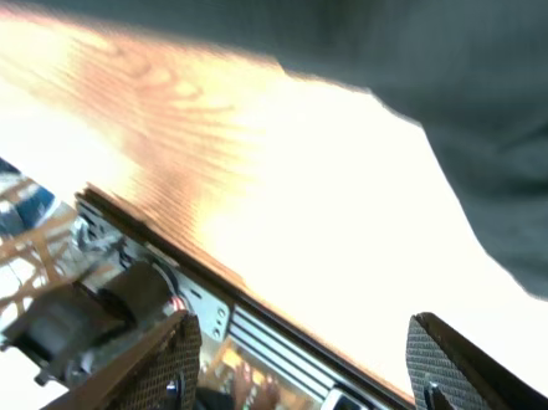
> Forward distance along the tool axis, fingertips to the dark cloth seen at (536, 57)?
155 millimetres
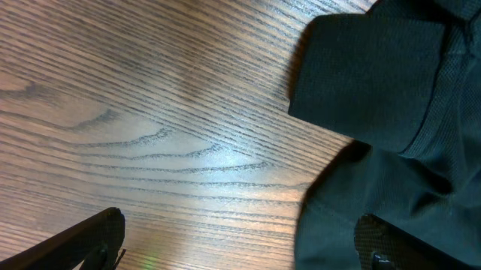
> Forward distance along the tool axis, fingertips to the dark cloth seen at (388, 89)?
43 millimetres
